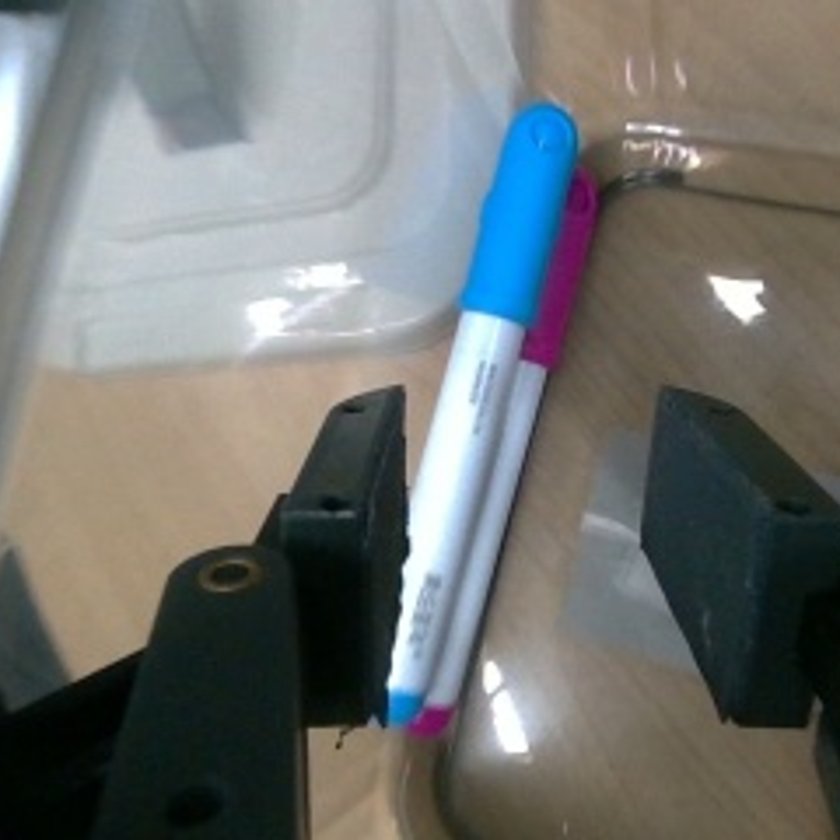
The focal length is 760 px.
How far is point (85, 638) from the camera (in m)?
0.22
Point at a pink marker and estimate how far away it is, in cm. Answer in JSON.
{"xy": [582, 211], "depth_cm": 17.6}
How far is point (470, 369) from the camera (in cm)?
15.9
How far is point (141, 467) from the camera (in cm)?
21.9
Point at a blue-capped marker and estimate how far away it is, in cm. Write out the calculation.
Location: (540, 148)
Opposite edges: (393, 727), (549, 105)
Size in the image = sqrt((549 - 393)**2 + (727 - 105)**2) = 641 px
Actual size ~ 13.6 cm
Distance from the camera = focal length * actual size / size in the image = 760 * 13.6 / 641 = 16.1 cm
